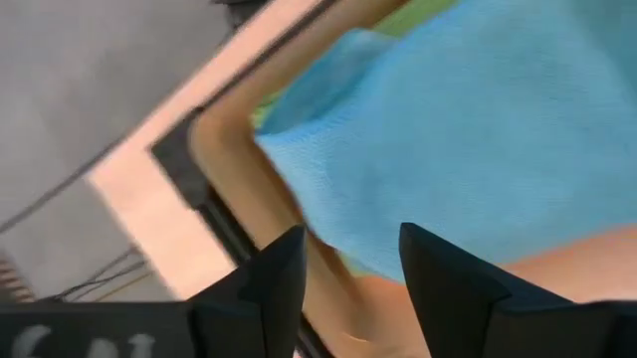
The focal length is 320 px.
the point at (x=478, y=129) vs the point at (x=3, y=108) nearer camera: The point at (x=478, y=129).
farther item, the point at (x=71, y=139) vs the point at (x=349, y=162): The point at (x=71, y=139).
the point at (x=36, y=67) vs the point at (x=276, y=138) farther: The point at (x=36, y=67).
estimated 3D distance, the point at (x=36, y=67) to the point at (x=503, y=276): 1767mm.
estimated depth of the point at (x=503, y=276): 67mm.
range the point at (x=3, y=108) to the point at (x=276, y=138): 1842mm.
